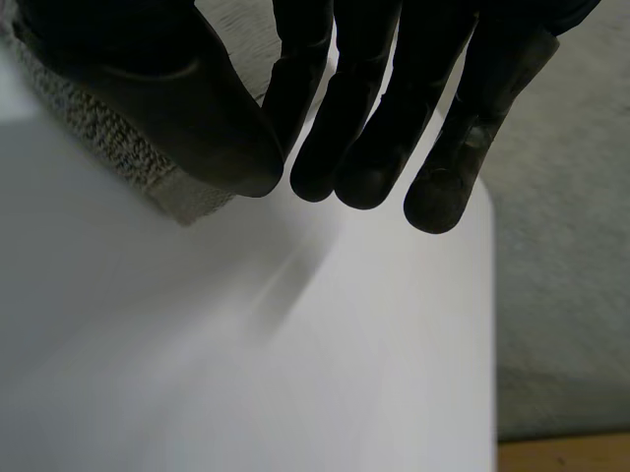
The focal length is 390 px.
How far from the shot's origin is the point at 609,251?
2.041 feet

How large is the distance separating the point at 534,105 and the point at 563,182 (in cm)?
13.1

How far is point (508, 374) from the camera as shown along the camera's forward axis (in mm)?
809

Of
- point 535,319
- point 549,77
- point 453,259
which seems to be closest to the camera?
point 453,259

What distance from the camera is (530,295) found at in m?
0.71

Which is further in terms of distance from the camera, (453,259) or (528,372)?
(528,372)

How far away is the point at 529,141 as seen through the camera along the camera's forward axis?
593mm

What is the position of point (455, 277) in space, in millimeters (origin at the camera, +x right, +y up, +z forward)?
(142, -45, 384)

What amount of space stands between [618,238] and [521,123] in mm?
244

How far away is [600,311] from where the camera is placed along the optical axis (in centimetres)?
67.3

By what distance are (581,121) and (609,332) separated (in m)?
0.39

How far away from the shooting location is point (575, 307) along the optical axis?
686 mm

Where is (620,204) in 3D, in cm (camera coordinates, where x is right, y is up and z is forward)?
(47.1, 4.4, 58.5)

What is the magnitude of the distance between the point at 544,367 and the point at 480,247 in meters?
0.46

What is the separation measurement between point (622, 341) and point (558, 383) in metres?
0.15

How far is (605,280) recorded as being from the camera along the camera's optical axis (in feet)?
2.12

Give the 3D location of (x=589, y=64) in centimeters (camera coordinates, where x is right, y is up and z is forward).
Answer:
(37.8, 22.9, 52.2)

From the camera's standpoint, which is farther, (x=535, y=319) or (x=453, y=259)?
(x=535, y=319)

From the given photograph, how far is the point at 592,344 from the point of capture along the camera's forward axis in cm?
70.7

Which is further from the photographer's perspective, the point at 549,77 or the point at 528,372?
the point at 528,372

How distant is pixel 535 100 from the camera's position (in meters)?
0.56

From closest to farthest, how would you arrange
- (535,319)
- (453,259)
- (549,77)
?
(453,259) < (549,77) < (535,319)

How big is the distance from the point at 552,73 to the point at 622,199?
22.2 cm
